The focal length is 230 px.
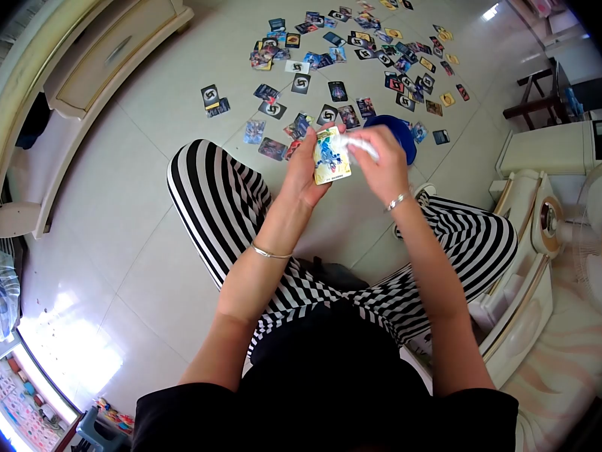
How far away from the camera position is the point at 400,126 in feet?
2.330

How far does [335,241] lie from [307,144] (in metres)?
0.463

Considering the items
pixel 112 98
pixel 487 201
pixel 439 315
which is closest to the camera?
pixel 439 315

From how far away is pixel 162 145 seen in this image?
668mm

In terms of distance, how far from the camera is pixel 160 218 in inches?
27.75

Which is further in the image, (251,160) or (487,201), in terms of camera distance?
(487,201)

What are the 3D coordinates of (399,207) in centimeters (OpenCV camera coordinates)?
(14.0, -2.7, 30.8)

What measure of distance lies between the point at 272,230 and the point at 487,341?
615 millimetres

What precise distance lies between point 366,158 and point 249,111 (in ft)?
1.803

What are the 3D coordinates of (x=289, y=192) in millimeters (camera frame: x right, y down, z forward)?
(-17, -48, 324)

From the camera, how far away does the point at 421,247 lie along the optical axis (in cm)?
31.3

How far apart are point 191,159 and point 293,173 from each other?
148mm

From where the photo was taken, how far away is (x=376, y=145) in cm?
28.4

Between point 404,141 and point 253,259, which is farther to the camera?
point 404,141

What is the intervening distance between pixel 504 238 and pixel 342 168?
13.55 inches

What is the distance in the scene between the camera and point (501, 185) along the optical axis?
0.705 m

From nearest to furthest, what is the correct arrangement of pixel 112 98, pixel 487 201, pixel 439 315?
pixel 439 315 → pixel 112 98 → pixel 487 201

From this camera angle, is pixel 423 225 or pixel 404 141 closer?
pixel 423 225

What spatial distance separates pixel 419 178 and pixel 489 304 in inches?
20.17

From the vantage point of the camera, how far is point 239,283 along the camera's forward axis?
32.4 centimetres

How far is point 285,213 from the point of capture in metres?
0.328

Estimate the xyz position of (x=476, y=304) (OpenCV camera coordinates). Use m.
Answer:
(0.545, 0.236, 0.530)

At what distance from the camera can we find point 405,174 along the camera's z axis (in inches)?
11.72
